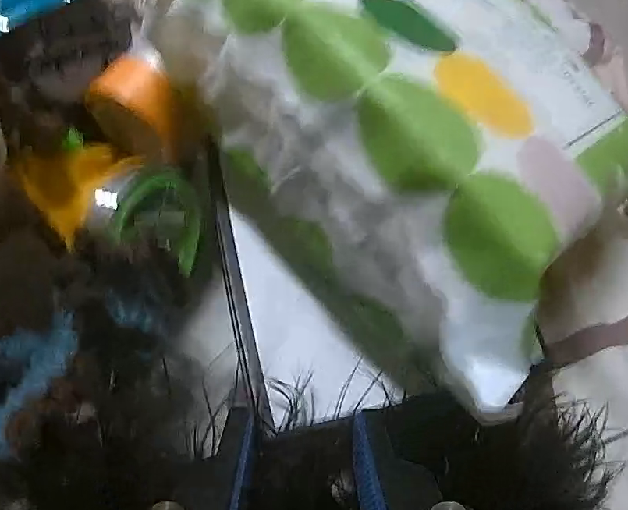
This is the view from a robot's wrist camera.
Operator: please estimate depth for the spot at pixel <535, 35>
(Unit: centimeters) Reply in plain English.
Robot: About 13.8 centimetres from the camera.
Operator: how far away is the spot at pixel <500, 370> from the camera in this shot
(Unit: centimeters) Reply in plain English.
Robot: About 8.6 centimetres from the camera.
Operator: Estimate the camera's range to the spot at pixel <408, 488>. (Unit: centimeters) Reply in plain English.
Robot: Looks like 8.2 centimetres.
Operator: Depth of the spot at pixel <320, 487> from the viewer in centimeters? Reply in plain English.
Robot: That's 11.5 centimetres.
Operator: So which is further, the spot at pixel <218, 176> or the spot at pixel <95, 265>? Reply in plain English.
Robot: Looks like the spot at pixel <218, 176>.
Operator: How far back from the lens is the spot at pixel <622, 366> in centimeters? Reply in plain English.
Robot: 16.5 centimetres, roughly.
Operator: Now find how far the spot at pixel <408, 488> is from the spot at pixel <535, 35>. (Unit: centimeters) Reply in plain English.
Robot: Estimated: 14.3 centimetres.
